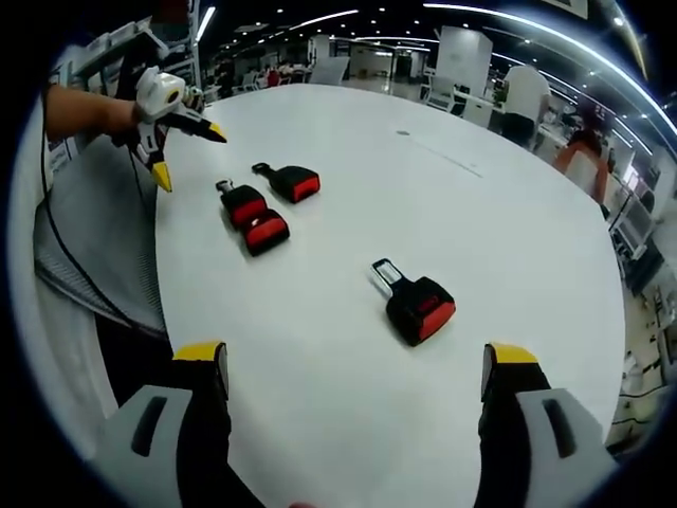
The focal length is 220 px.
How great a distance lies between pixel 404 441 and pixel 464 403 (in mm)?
63

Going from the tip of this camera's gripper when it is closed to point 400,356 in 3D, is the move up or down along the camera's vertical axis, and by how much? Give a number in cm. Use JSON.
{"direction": "down", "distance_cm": 2.7}

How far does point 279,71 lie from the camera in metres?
2.876

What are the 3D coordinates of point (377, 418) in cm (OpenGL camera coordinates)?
(2.6, -12.8, -14.0)

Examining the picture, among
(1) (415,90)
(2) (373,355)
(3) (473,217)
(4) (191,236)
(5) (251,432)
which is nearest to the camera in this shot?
(5) (251,432)

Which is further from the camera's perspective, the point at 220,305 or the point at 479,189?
the point at 479,189

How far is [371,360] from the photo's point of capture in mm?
175

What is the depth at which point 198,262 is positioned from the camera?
9.30 inches

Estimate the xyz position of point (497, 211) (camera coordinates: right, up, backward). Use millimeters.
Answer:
(297, 84, -356)

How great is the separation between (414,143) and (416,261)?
17.86 inches

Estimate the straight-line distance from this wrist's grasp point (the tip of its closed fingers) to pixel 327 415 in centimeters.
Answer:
6.6

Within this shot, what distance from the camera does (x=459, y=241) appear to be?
28.4 cm

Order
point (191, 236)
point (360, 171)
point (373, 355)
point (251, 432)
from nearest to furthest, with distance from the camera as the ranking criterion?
point (251, 432), point (373, 355), point (191, 236), point (360, 171)

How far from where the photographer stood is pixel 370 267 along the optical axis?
0.806 feet

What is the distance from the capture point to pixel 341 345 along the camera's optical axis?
0.184m

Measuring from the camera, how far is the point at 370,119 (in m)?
0.673

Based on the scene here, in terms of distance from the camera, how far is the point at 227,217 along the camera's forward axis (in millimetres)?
298

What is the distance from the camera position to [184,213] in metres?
0.302

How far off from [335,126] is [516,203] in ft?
1.742

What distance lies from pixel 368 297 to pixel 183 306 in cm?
20.1

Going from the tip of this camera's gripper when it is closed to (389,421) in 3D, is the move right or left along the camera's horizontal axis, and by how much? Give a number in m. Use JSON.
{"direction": "right", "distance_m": 0.032}

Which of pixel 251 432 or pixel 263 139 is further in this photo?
pixel 263 139

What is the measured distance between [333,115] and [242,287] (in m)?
0.683

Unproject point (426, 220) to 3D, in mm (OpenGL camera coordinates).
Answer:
(121, 50, -311)

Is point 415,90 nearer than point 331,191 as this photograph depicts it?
No

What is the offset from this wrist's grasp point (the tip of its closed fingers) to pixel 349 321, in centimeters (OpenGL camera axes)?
(0.1, 0.0, -7.5)

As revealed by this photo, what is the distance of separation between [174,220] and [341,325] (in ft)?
1.038
